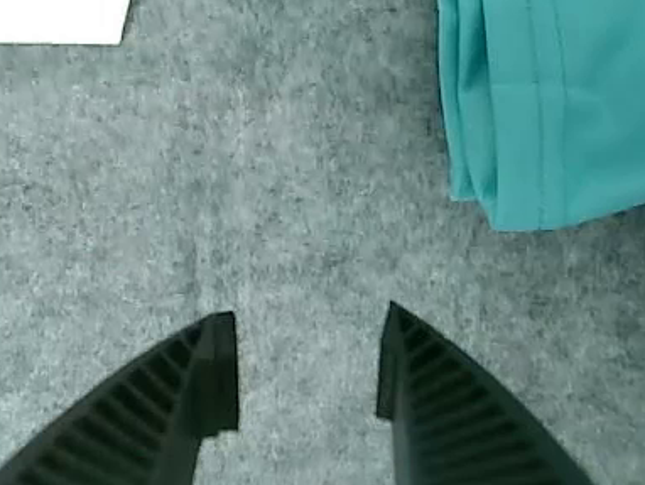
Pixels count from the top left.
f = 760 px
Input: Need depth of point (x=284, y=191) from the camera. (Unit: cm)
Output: 22.4 cm
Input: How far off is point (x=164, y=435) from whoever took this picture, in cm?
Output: 10.2 cm
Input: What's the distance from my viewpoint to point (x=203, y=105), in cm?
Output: 22.0 cm
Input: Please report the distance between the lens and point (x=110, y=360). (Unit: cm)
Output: 23.3 cm
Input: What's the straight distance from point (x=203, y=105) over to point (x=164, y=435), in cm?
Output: 13.6 cm
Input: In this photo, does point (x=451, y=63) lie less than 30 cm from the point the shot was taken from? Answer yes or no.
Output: yes
